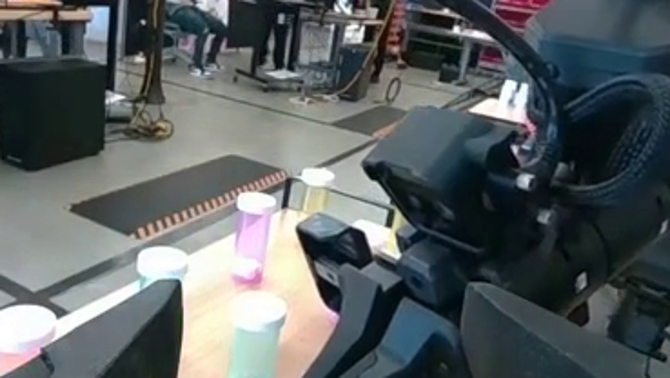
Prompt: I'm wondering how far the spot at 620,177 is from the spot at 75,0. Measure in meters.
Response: Somewhere around 4.26 m.

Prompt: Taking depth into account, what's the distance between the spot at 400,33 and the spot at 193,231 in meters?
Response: About 3.90 m apart.

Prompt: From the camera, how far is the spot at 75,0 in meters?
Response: 3.84 m or so.

